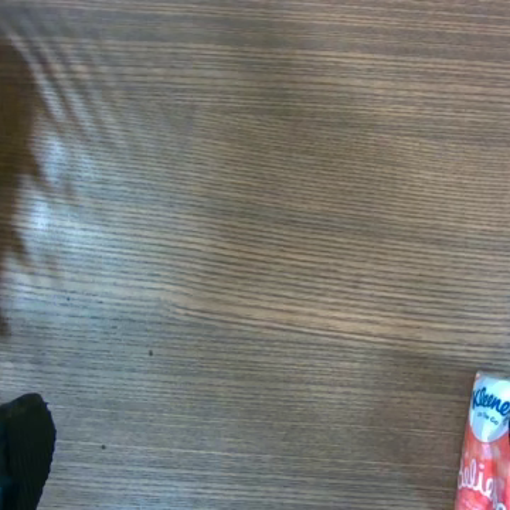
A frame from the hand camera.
the small red packet near (486, 482) in-plane TCP correction = 0.077 m to the right, 0.082 m down
the small red packet near (486, 482) forward distance from tips along the tool axis = 0.048 m
